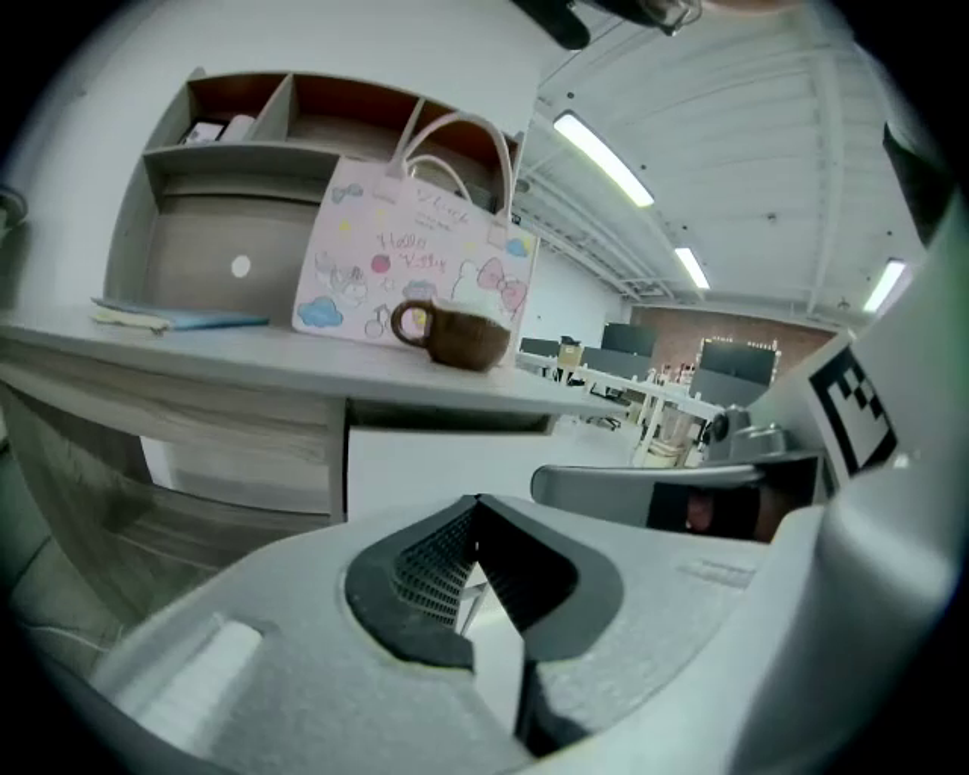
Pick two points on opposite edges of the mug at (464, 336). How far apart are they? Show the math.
Real size ≈ 12.9 cm
Edges: (390, 318), (506, 347)
Apparent size = √((506 − 390)² + (347 − 318)²) = 120 px
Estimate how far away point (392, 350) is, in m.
0.269
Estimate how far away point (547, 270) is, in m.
3.645
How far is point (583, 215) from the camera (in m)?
2.461
